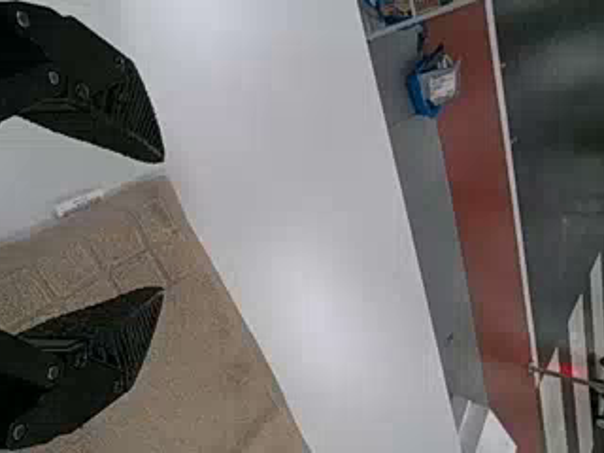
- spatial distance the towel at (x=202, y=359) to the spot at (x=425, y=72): 1.85m.
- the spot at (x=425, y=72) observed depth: 1.84m.
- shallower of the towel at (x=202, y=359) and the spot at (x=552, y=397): The towel at (x=202, y=359).
